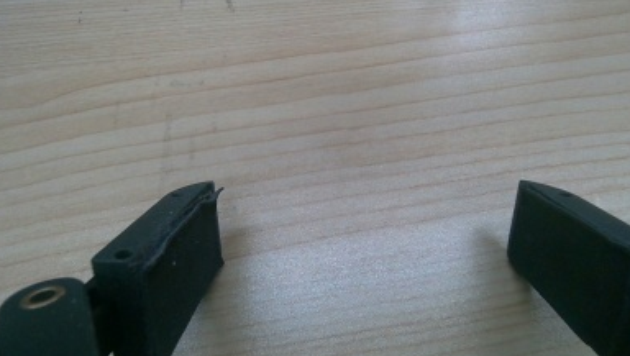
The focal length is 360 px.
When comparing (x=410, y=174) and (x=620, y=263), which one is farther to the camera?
(x=410, y=174)

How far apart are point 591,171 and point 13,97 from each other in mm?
211

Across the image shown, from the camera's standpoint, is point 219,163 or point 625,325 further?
point 219,163

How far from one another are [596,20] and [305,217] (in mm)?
149

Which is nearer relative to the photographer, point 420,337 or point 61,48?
point 420,337

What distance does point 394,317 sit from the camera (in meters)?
0.10

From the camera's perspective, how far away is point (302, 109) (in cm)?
13.2

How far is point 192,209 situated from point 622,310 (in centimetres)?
8.4

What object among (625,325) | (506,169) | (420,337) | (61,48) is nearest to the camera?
(625,325)

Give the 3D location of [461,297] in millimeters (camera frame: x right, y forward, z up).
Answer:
(42, 100, -34)

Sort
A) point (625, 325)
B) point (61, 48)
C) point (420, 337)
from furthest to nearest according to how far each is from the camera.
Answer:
1. point (61, 48)
2. point (420, 337)
3. point (625, 325)

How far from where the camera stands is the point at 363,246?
108 mm

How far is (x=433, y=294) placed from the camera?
10.1cm

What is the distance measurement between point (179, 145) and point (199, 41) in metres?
0.05

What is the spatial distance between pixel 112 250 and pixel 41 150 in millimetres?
92

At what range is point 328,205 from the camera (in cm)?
11.5

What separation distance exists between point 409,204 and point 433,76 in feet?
0.18

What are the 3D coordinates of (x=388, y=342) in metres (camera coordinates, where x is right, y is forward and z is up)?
(0.020, 0.096, -0.045)

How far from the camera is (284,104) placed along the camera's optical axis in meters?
0.13

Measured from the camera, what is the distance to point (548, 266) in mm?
77

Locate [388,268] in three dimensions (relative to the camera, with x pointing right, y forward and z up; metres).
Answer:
(0.022, 0.105, -0.027)

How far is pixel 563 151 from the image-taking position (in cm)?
12.0

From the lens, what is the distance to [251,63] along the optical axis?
0.469 ft
